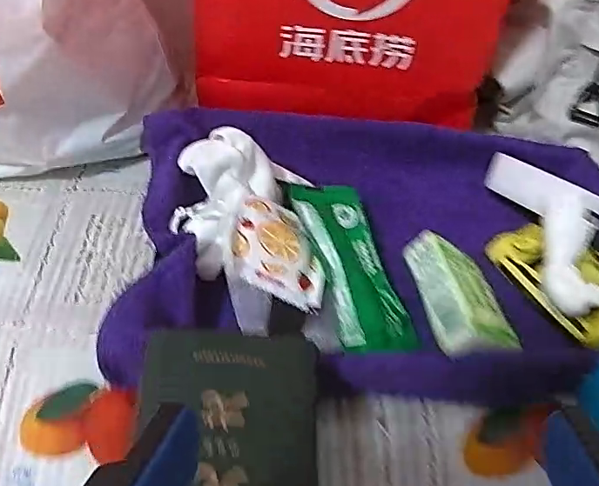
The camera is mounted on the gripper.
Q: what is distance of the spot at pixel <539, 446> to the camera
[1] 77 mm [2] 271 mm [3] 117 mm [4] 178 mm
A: 2
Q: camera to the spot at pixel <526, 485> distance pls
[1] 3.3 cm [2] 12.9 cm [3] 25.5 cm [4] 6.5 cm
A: 3
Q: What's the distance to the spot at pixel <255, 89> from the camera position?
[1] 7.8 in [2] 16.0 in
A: 2
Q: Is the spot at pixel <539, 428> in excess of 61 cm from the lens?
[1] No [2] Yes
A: 1
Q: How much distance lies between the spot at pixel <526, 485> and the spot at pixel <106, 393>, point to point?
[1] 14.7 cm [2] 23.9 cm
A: 2
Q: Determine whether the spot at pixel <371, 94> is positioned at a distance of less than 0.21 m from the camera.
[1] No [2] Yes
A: 1
